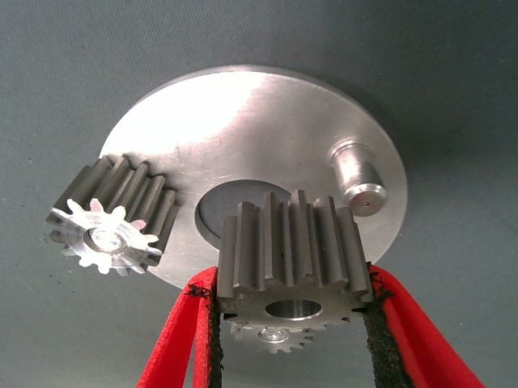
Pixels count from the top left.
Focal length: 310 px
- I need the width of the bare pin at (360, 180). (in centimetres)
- 1.4 centimetres
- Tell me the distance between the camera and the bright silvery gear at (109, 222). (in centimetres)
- 10.6 centimetres
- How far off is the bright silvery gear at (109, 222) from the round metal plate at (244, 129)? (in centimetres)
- 5.7 centimetres
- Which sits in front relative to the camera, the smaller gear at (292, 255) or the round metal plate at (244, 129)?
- the smaller gear
